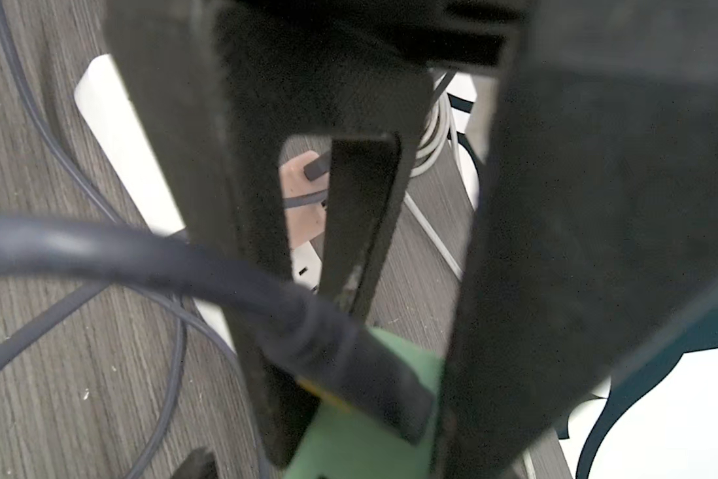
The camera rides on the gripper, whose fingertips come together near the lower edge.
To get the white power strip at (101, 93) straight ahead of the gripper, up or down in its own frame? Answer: up
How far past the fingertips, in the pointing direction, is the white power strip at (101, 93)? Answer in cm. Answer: 16.6
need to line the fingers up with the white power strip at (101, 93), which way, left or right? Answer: left
